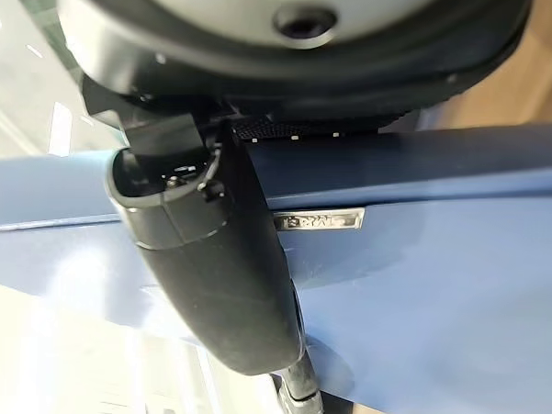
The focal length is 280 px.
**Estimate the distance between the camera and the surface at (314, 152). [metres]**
0.101 m.

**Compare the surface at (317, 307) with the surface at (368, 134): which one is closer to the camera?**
The surface at (368, 134).

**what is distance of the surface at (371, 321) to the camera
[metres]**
0.140 m.

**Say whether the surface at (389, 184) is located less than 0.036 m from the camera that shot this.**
No.

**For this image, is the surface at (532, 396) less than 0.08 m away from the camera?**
No.

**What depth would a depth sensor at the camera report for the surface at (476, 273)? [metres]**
0.113 m.

